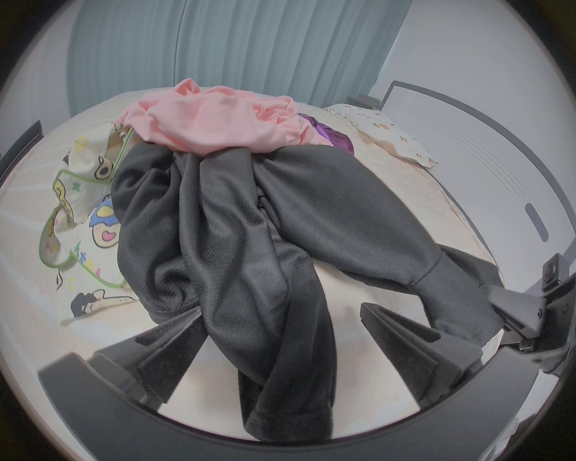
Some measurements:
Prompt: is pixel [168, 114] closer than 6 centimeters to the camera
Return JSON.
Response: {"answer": false}

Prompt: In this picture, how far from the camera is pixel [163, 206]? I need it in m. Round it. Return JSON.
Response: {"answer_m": 0.08}

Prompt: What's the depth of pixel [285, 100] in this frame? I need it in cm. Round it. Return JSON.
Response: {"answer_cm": 18}

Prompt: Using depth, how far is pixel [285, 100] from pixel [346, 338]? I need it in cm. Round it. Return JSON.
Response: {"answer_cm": 28}

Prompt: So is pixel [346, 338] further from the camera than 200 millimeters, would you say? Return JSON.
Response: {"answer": false}

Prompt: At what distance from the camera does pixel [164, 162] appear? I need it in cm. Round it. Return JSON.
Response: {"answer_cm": 10}

